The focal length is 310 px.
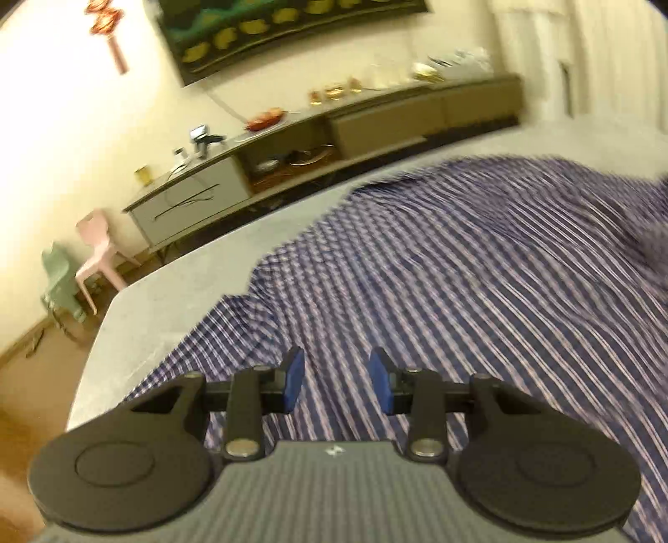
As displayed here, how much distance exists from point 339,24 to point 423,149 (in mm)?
816

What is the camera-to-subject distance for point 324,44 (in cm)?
127.1

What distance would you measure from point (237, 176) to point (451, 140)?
1.115 metres

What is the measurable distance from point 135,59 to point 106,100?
0.269 metres

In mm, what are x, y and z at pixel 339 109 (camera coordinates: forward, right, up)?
(1265, 22, 792)

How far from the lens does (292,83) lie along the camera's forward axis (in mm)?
1371

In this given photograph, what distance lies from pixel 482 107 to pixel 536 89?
0.449 meters

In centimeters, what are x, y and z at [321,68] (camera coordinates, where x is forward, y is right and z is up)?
(135.4, -6.9, 112.7)

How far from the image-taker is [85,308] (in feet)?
4.762

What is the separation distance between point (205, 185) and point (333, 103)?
725 mm

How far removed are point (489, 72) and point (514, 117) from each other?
339 mm

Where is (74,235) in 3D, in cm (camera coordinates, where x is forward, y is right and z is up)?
(139.6, -158.7, 29.0)

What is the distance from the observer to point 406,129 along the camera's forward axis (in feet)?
4.447

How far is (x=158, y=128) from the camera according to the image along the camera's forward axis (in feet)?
4.237

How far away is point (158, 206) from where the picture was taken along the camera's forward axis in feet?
4.096

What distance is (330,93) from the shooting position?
141.2cm

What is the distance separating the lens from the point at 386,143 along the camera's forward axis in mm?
1384

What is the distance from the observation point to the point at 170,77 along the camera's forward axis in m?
1.159
